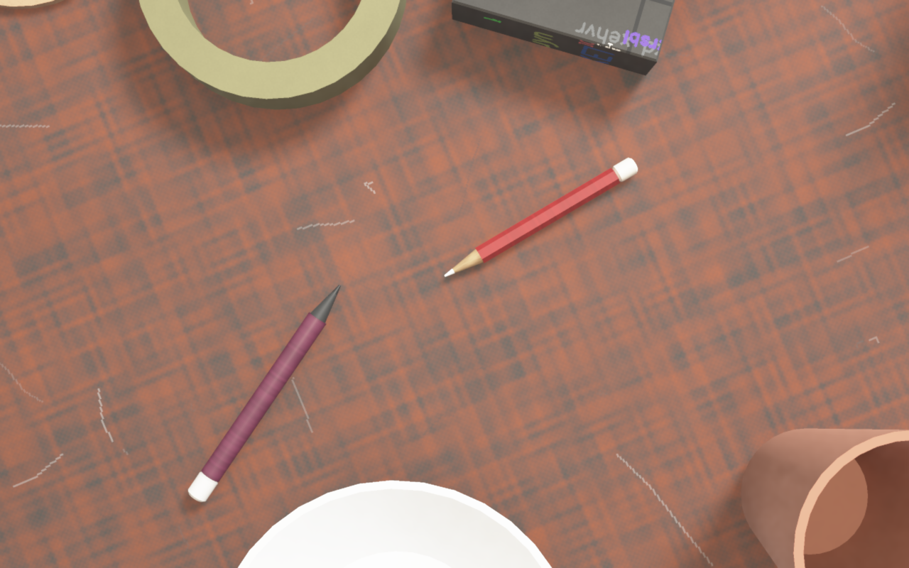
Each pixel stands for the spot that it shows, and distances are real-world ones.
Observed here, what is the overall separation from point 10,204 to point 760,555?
0.333 meters

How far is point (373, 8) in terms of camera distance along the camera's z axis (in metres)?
0.434

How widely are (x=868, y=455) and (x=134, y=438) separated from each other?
28.8 centimetres

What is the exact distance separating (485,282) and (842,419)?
154 millimetres

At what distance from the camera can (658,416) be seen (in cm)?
45.5

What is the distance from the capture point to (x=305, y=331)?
1.467 ft

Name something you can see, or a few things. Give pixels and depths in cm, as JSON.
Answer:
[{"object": "pen", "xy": [261, 400], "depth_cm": 44.6}]

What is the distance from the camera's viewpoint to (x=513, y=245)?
0.452 meters

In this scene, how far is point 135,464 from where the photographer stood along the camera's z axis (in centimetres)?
45.4

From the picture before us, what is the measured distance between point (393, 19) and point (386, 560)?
0.696ft

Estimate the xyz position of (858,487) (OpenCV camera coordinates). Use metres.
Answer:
(0.161, 0.081, 0.450)

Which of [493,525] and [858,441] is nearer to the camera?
[858,441]

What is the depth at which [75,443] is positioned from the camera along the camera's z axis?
0.455m

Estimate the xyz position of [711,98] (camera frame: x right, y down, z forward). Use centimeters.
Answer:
(10.4, -7.5, 45.7)

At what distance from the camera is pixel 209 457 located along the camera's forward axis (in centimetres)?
45.4

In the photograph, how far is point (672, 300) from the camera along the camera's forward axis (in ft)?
1.495

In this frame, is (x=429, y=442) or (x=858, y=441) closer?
(x=858, y=441)
